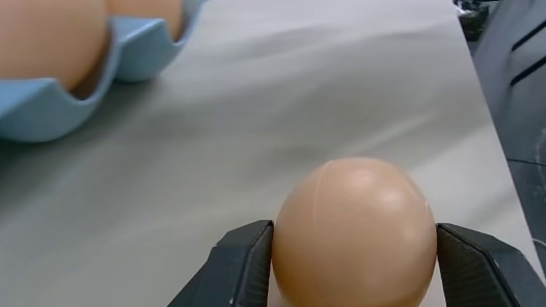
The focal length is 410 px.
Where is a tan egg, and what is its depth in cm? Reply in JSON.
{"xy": [354, 239], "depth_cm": 9.0}
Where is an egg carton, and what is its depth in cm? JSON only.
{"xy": [36, 110], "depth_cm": 11.2}
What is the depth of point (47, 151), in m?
0.133
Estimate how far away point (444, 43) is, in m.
0.245
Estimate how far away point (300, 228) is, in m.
0.094
